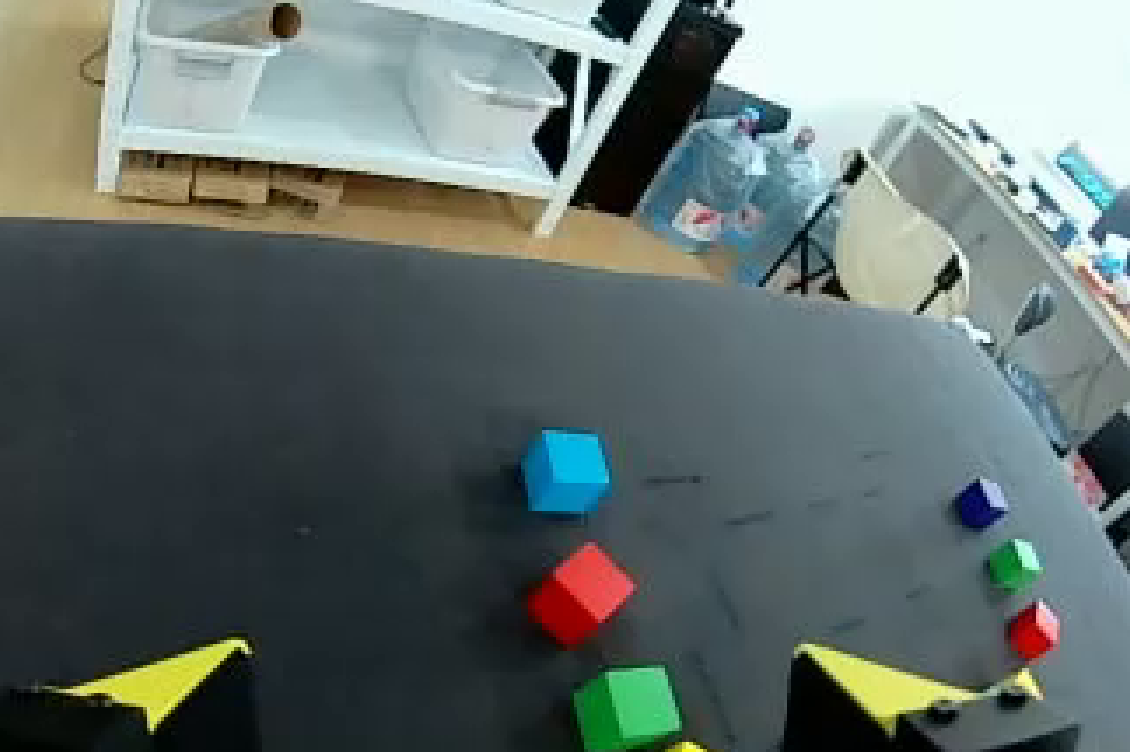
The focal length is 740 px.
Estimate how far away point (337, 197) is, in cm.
162.9
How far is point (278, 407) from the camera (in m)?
0.338
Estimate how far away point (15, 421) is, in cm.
26.8
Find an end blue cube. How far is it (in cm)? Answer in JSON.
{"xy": [568, 473], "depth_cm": 34.7}
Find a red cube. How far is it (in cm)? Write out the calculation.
Position in the image: (582, 589)
Opposite edges: (546, 630), (613, 563)
Span in pixels = √((613 − 546)² + (630 − 563)²) = 95 px
True span ≈ 4.1 cm
Distance from the camera = focal length × true span ÷ span in pixels = 740 × 4.1 ÷ 95 = 31.9 cm
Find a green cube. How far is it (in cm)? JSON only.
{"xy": [631, 711], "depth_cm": 27.1}
